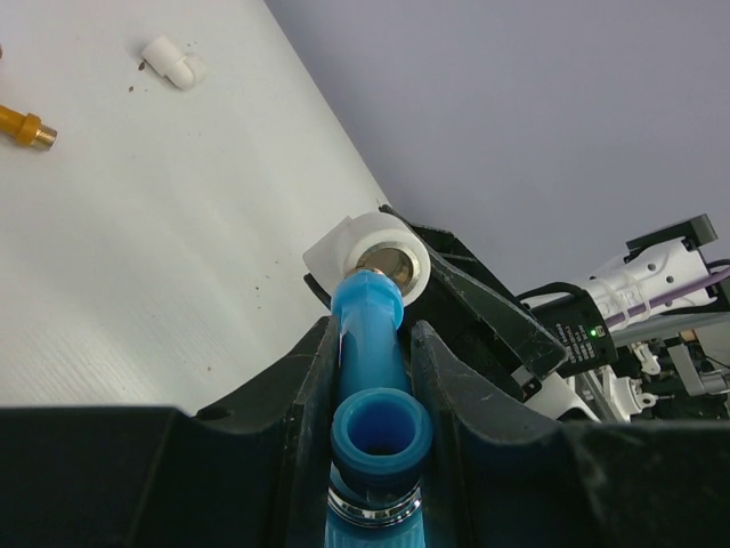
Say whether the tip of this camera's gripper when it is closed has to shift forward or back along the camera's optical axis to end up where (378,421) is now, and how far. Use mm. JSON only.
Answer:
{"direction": "back", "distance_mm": 51}

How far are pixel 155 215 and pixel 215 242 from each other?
0.068 meters

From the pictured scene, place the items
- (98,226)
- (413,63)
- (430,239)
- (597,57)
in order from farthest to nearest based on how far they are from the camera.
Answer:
(413,63)
(597,57)
(98,226)
(430,239)

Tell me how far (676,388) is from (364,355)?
4.791 ft

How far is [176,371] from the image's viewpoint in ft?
1.326

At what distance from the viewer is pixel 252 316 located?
0.493m

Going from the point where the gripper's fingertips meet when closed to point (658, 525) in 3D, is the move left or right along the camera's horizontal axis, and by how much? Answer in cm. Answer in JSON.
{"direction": "right", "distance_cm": 1.8}

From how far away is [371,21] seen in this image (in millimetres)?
739

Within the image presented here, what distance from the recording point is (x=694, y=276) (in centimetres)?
40.4

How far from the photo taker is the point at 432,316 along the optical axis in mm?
269

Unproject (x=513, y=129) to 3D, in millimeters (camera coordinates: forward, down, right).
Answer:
(734, -240, 236)

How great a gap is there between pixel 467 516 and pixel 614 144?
762 mm

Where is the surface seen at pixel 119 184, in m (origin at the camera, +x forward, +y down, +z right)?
(0.425, -0.087, -0.242)

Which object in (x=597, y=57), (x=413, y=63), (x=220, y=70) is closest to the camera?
(x=220, y=70)

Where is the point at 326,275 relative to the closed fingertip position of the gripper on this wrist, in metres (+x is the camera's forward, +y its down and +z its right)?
(0.062, -0.019, -0.022)

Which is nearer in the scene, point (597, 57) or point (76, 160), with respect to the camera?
point (76, 160)

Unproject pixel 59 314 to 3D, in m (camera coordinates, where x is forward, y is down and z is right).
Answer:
(0.348, 0.031, -0.245)

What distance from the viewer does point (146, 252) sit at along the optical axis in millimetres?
422

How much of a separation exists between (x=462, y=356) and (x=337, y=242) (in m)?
0.105

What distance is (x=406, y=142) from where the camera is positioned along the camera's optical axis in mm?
815

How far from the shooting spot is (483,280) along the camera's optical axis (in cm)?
25.9

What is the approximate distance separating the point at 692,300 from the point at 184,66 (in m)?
0.582

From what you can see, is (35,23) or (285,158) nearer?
(35,23)

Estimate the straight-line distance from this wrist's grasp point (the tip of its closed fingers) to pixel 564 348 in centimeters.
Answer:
13.0

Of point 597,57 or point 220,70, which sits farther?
point 597,57

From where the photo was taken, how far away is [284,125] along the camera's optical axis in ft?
2.171

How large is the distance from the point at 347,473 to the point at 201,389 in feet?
1.209
